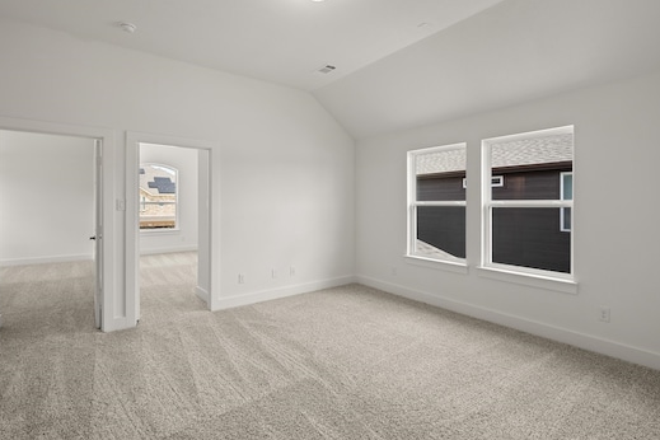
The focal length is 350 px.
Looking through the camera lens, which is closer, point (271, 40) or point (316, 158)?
point (271, 40)

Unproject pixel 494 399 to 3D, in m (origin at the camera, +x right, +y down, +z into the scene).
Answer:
(1.08, 1.19, 2.44)

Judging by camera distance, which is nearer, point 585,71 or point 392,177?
point 585,71

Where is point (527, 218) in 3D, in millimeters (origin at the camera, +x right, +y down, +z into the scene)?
(2424, -31, 4469)

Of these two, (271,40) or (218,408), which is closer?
(218,408)

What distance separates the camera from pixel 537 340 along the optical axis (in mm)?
3464

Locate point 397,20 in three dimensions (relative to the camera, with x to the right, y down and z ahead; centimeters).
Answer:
(57, -171, 298)

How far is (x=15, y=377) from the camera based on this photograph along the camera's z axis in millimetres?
2536

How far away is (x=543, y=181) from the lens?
4.08 meters

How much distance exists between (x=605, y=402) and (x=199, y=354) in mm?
2995

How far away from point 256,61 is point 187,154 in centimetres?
606

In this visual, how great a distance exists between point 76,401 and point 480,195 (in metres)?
4.05

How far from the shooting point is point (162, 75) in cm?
366

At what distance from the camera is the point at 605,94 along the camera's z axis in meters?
3.10

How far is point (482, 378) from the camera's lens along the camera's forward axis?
8.93ft

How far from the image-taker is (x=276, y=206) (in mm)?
4684

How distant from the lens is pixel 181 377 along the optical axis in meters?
2.63

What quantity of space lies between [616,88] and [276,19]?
9.62 feet

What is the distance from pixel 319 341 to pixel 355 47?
9.52 feet

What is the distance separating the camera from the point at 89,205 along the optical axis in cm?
757

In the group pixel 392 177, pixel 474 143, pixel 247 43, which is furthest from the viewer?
pixel 392 177

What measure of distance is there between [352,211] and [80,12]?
4.07 meters

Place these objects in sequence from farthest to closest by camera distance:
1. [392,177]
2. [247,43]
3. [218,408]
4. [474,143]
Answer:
[392,177]
[474,143]
[247,43]
[218,408]
